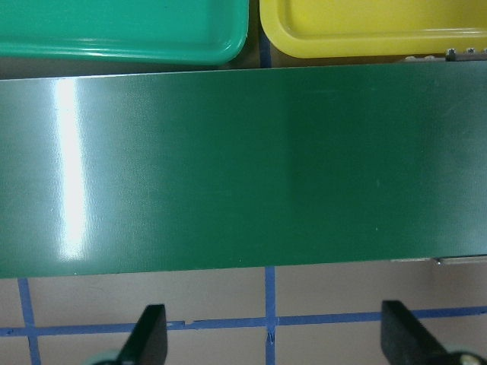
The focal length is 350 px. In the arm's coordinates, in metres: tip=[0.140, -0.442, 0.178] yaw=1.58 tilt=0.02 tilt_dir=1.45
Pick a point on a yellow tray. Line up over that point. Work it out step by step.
Yellow tray: pixel (307, 28)
Going straight down, the gripper lands at: (257, 239)
Offset right in the image ≈ 0.050 m
Offset up in the image ≈ 0.174 m
Image right, in the arm's axes = (cos(yaw), sin(yaw)) = (cos(1.58), sin(1.58)) = (-0.009, 1.000)
Image up, in the arm's axes = (-sin(yaw), cos(yaw)) = (-1.000, -0.009)
Move = offset right × image right + offset up × image up = 0.050 × (-0.009, 1.000) + 0.174 × (-1.000, -0.009) = (-0.174, 0.048) m
Target = tip + move = (0.140, -0.442) + (-0.174, 0.048) = (-0.034, -0.394) m
Distance to move = √((-0.174)² + 0.048²) = 0.180 m
Already lined up (within 0.02 m)? 0.180 ≥ 0.02, so no
